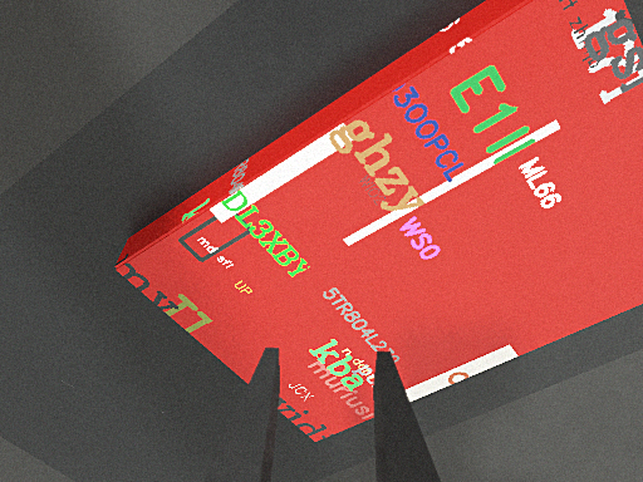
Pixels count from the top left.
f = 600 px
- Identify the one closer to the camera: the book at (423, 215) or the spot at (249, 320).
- The book at (423, 215)
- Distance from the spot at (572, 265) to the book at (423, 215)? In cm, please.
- 6.1 centimeters
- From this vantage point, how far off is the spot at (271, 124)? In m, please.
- 0.216 meters
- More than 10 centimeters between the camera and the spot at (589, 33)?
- Yes
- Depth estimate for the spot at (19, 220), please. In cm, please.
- 24.3 centimeters
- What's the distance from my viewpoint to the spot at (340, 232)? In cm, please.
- 21.9 centimeters
